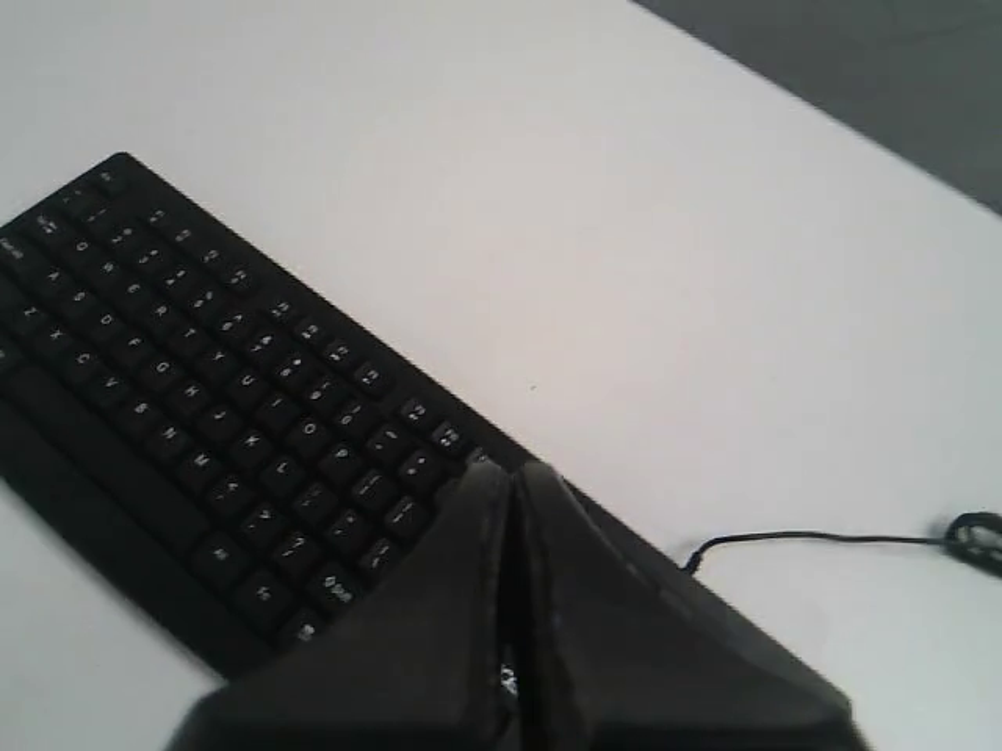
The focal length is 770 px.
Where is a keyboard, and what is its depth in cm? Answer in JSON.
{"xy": [235, 452], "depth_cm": 33.1}
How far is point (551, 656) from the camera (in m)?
0.07
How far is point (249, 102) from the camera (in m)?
0.47
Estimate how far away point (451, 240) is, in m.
0.44
